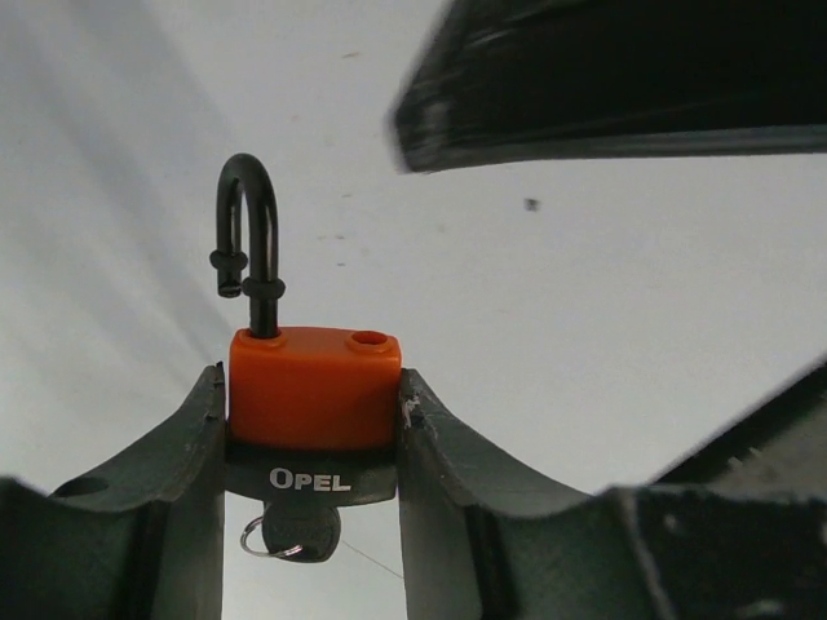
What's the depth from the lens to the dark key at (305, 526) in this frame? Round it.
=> About 13 cm
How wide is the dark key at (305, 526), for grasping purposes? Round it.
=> About 2 cm
